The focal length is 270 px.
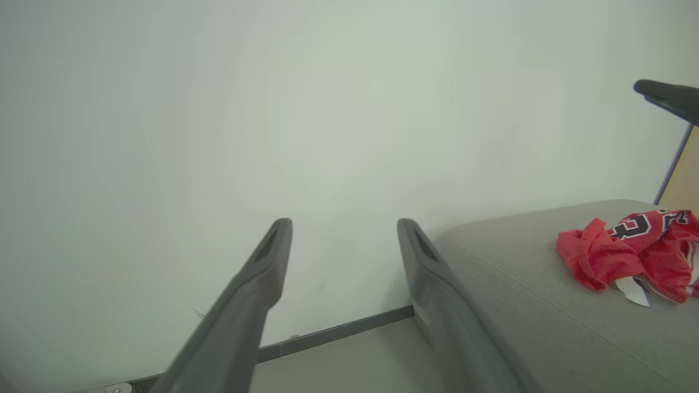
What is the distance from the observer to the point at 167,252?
0.462 metres

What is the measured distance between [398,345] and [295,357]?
267 mm

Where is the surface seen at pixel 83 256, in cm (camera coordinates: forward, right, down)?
(41.0, -41.9, 10.5)

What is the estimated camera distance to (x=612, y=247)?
0.395 m

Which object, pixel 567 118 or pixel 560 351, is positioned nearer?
pixel 560 351

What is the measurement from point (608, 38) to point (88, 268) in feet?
4.272

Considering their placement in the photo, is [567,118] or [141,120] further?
[567,118]

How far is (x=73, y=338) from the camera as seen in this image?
0.439 meters

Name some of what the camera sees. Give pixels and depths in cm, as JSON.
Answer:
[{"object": "seat", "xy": [518, 284], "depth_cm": 45.5}, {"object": "numbered garment", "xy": [628, 254], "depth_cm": 39.4}]

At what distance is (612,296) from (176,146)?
708mm

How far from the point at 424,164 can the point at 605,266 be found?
0.358 m

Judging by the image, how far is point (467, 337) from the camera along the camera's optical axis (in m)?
0.061

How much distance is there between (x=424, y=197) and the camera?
2.139ft

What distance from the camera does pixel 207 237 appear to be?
48.2cm

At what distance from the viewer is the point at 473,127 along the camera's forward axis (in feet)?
2.072

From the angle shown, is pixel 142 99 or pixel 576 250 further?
pixel 576 250

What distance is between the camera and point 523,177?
767 mm

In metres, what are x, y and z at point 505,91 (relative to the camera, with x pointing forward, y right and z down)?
(0.632, 0.377, -0.236)
